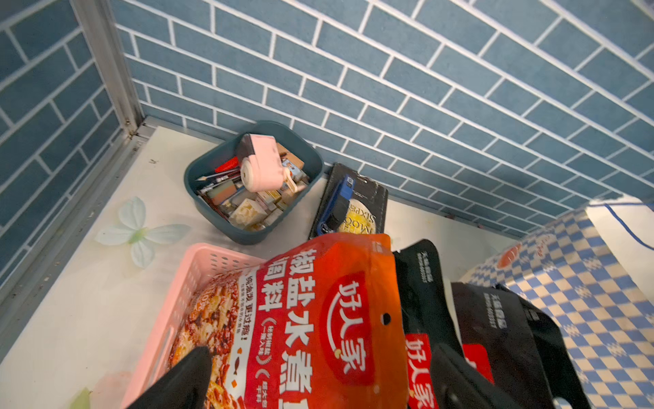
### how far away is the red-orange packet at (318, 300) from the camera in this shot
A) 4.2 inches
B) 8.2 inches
B)

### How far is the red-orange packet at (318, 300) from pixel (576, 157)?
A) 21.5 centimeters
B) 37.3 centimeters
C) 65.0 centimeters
C)

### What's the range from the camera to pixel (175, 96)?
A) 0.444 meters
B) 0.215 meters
A)

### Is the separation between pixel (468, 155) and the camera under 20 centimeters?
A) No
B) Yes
A)

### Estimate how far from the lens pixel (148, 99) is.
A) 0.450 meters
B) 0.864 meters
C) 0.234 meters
A)

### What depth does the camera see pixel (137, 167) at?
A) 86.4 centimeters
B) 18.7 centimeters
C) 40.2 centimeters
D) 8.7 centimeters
C)

